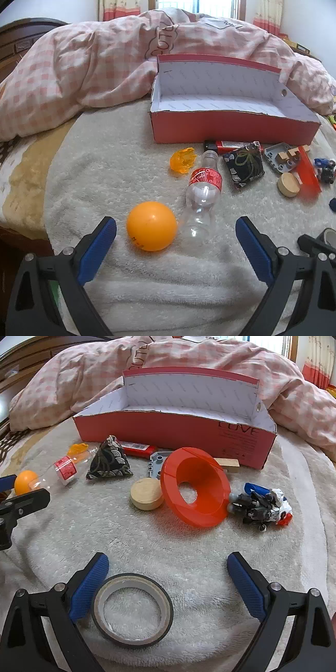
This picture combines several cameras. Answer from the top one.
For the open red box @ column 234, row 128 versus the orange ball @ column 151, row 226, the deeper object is the open red box.
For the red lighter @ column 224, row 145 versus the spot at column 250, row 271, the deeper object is the red lighter @ column 224, row 145.
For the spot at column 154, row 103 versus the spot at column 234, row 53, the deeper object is the spot at column 234, row 53.
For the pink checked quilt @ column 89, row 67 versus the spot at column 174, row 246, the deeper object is the pink checked quilt @ column 89, row 67.
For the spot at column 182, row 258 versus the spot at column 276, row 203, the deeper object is the spot at column 276, row 203.
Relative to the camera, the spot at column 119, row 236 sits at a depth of 5 inches.
